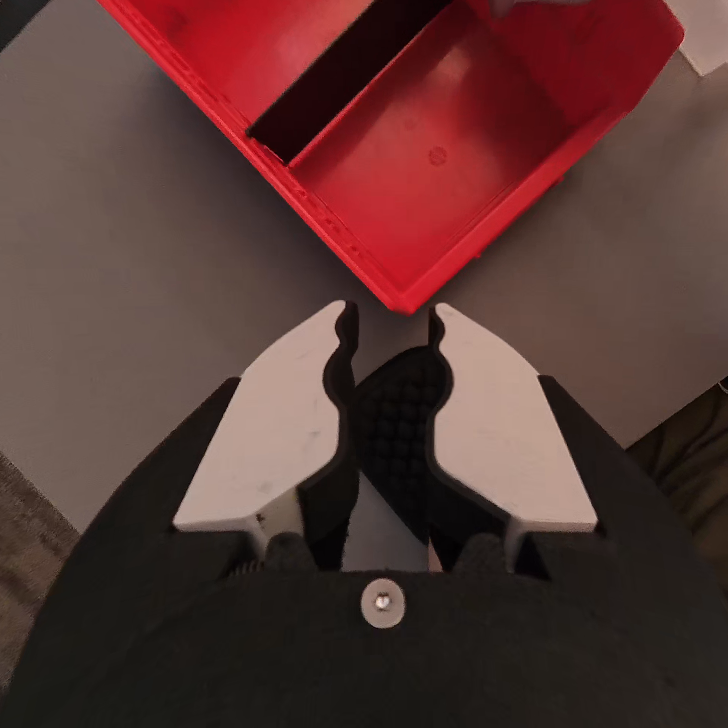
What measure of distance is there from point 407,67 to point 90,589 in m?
0.350

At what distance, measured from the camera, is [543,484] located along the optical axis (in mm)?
68

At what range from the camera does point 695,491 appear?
12.27 inches

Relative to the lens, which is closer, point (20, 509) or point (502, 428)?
point (502, 428)

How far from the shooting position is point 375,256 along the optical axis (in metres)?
0.311

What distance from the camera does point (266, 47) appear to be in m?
0.289

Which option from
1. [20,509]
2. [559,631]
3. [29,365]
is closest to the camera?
[559,631]

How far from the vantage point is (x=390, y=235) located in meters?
0.308

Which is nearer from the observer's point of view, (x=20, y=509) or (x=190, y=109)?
(x=190, y=109)

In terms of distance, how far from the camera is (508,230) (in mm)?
299

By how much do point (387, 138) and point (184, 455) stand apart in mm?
297

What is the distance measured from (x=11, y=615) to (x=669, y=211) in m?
1.946

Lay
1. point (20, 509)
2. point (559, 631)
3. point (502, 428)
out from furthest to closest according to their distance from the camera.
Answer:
point (20, 509)
point (502, 428)
point (559, 631)

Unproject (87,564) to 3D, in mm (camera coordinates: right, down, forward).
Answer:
(-41, 29, 64)

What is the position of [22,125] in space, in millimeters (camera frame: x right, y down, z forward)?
(-272, -195, 323)

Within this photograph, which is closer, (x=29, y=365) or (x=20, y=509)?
(x=29, y=365)

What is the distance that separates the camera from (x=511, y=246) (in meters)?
0.301

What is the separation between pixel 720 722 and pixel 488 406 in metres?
0.052

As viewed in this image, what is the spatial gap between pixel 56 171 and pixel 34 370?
0.170m

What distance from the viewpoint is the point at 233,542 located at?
2.57 inches

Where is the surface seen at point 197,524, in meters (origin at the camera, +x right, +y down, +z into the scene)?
(-0.026, 0.025, 0.068)

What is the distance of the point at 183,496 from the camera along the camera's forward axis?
2.83 inches

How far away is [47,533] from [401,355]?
4.855 feet
